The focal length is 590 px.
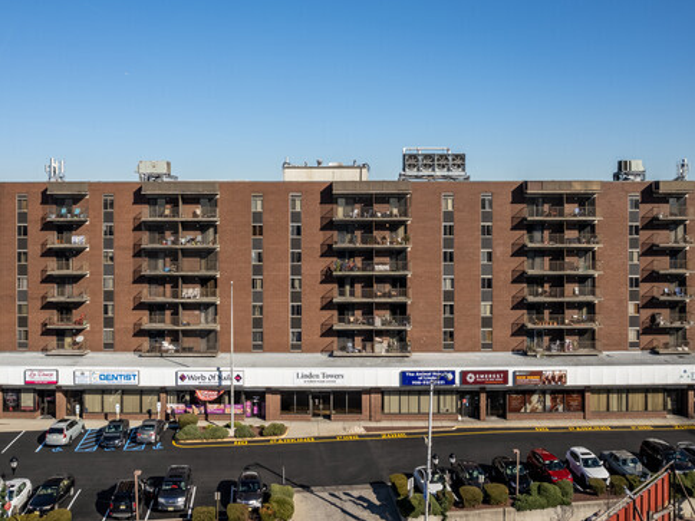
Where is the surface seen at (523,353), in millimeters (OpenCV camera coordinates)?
(15733, 8347, 52757)

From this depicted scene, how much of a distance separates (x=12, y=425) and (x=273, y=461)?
23.1 meters

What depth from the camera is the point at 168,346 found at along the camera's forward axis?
52222 millimetres

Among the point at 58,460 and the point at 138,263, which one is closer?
the point at 58,460

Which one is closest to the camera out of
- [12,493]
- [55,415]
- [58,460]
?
[12,493]

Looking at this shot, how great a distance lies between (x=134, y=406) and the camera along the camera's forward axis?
162 ft

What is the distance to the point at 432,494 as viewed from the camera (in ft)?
106

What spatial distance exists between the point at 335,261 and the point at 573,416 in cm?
2412

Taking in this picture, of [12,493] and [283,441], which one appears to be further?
[283,441]

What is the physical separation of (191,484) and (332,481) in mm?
8614

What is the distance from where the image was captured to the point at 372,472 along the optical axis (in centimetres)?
3831

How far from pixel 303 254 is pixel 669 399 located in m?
33.7

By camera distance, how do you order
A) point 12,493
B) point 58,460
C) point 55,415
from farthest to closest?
1. point 55,415
2. point 58,460
3. point 12,493

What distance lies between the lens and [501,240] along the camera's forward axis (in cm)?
5252

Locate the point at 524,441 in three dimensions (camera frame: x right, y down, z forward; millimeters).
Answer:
(13271, 13539, 44156)

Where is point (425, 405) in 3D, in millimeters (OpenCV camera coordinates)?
(6466, 11980, 48779)

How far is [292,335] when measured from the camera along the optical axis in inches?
2071

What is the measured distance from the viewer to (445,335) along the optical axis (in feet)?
173

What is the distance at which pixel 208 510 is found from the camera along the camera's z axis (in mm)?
30285

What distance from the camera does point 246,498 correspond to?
3212cm

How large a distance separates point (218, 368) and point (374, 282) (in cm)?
1503

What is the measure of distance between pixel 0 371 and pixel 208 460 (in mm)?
20050

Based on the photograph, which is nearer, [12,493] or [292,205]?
[12,493]
